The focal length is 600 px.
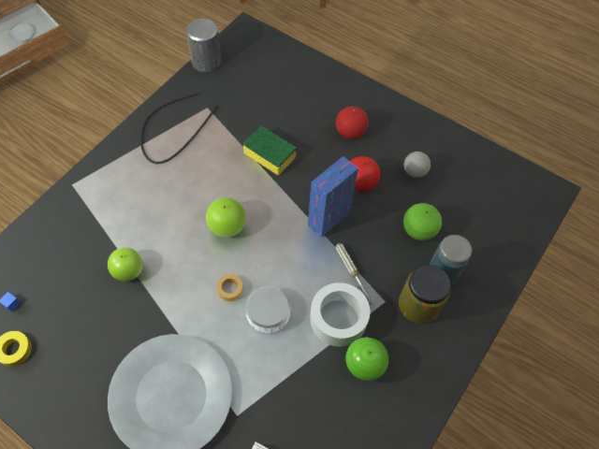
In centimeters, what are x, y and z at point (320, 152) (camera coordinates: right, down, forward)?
(4.7, -16.4, 135.4)

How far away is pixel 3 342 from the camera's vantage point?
1095 millimetres

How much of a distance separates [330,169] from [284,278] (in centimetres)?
23.9

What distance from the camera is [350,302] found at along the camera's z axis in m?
1.16

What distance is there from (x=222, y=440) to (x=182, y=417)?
8.2 centimetres

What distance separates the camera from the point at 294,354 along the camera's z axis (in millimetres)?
1120

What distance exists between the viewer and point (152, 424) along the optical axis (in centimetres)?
104.6

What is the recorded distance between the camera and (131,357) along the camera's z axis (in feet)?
3.58

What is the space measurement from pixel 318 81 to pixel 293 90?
2.66 inches

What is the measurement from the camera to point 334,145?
136.4cm

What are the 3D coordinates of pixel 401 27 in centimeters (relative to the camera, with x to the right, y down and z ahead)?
(47.3, -91.1, 278.1)

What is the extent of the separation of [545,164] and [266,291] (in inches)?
66.45

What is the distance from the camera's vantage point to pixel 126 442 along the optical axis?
1017 millimetres

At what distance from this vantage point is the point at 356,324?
1103 millimetres

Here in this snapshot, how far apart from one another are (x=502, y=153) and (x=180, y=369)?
844 mm

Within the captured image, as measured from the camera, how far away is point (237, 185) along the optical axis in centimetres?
130.2

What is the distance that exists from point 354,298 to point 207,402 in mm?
331

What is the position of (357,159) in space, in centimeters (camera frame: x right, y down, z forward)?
(12.3, -13.7, 126.5)
